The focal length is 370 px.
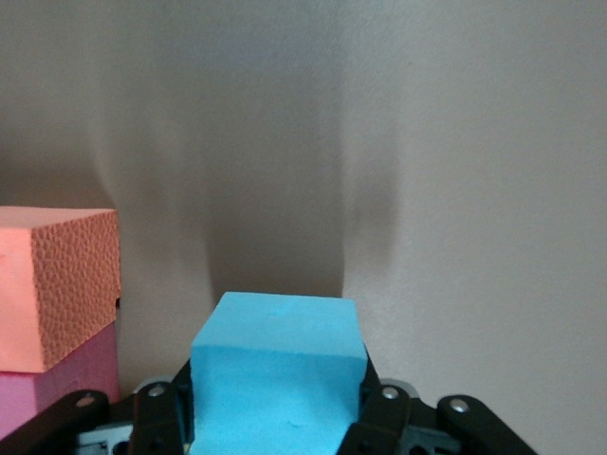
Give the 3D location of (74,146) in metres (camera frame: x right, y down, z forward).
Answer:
(-0.118, -0.043, 0.186)

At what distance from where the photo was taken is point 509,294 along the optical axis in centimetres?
19.3

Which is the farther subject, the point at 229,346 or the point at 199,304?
the point at 199,304

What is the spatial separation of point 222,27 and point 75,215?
4.42 inches

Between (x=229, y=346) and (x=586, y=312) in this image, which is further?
(x=586, y=312)

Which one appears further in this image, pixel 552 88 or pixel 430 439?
pixel 552 88

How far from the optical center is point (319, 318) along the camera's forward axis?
0.486 ft

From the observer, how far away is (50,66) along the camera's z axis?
179 mm

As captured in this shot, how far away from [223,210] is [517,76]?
15.7 cm

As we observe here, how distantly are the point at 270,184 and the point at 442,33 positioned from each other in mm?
108

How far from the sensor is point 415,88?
0.176 metres

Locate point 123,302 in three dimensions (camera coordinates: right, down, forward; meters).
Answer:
(-0.100, 0.039, 0.201)

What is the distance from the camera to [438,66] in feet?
0.570

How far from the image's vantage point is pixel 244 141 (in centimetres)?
18.3

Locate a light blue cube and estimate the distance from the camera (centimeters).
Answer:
[278, 373], 11.9 centimeters

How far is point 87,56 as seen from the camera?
178 millimetres

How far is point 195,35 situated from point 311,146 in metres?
0.076

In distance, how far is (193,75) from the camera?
0.584 feet
